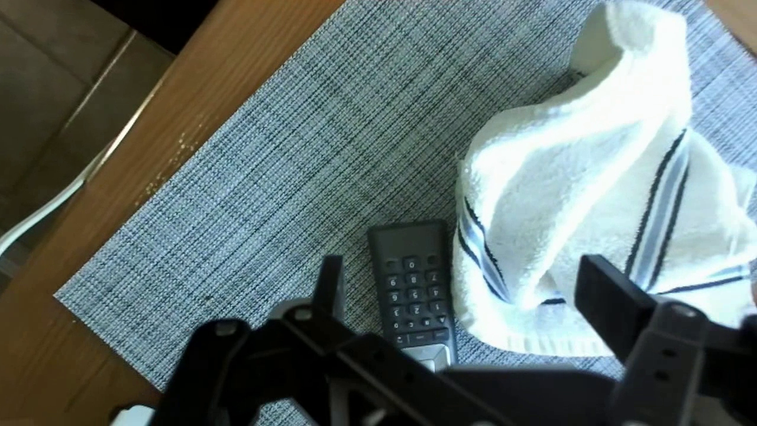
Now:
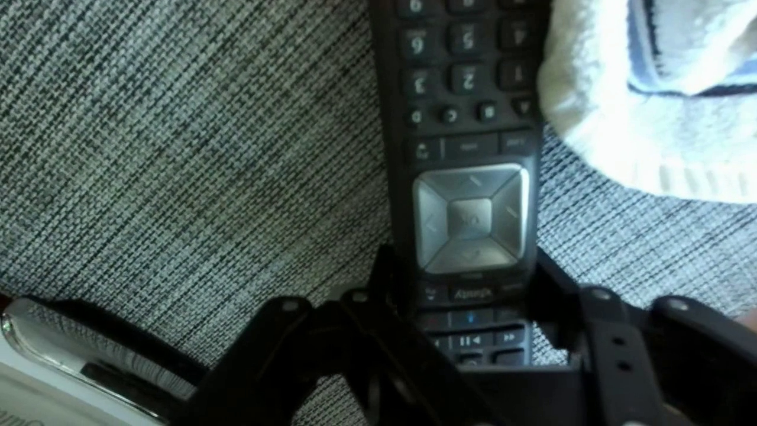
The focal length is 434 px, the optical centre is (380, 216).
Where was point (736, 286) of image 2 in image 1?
hidden
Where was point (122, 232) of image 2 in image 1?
hidden
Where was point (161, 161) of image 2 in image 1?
hidden
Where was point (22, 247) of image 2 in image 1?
hidden
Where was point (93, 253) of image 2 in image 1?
hidden
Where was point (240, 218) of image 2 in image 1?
hidden
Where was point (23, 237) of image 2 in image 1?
hidden
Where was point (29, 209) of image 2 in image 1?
hidden
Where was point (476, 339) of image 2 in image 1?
out of view
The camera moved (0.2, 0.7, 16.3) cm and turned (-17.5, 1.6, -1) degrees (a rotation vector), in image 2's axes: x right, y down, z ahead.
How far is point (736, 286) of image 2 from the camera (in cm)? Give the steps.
Same point in image 1: hidden, so can't triangulate
Estimated depth ≈ 17.9 cm
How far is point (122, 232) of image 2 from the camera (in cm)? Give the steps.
Same point in image 1: hidden, so can't triangulate
Estimated depth ≈ 16.2 cm
